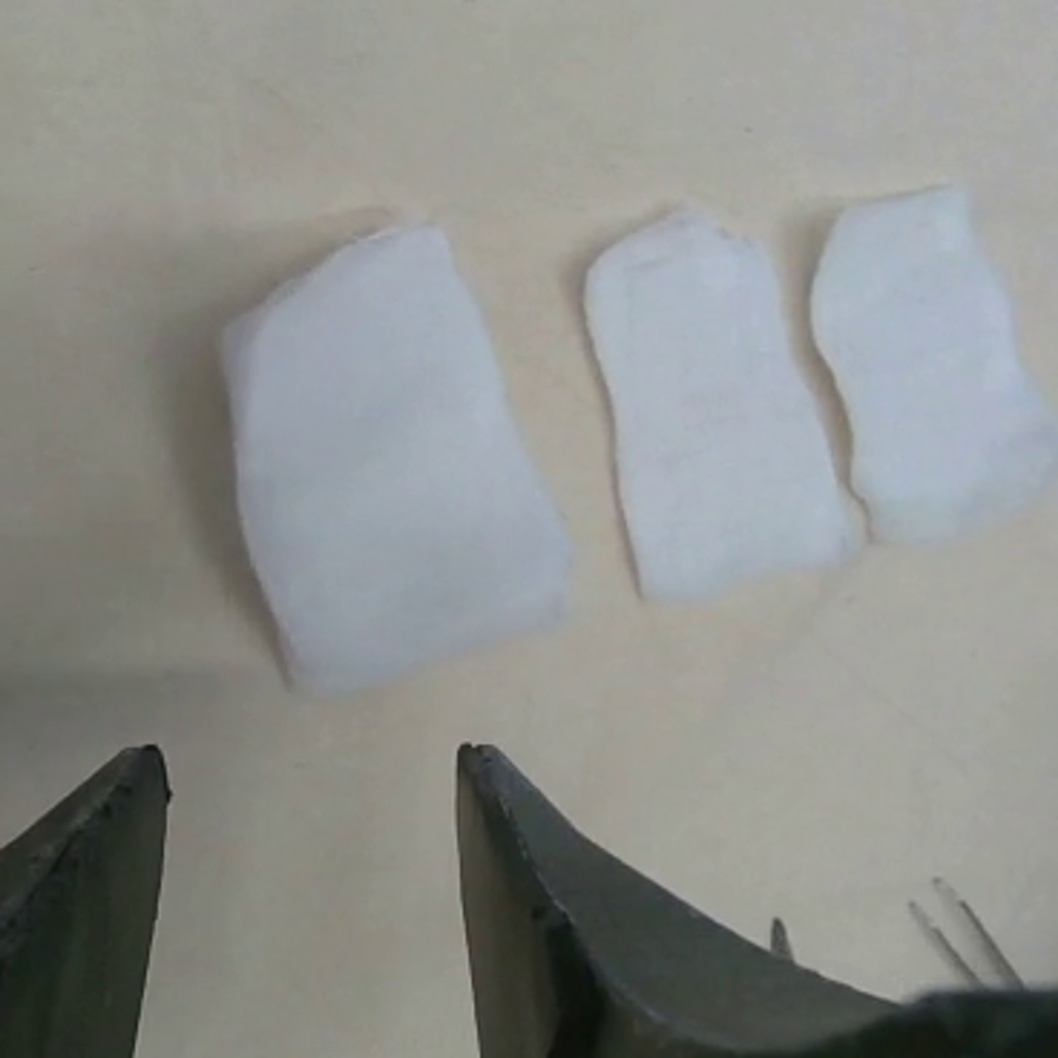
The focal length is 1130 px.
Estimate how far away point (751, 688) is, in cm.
24.4
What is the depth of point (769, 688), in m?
0.25
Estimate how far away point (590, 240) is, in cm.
20.3
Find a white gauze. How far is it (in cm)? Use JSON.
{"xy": [403, 530], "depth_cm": 19.6}
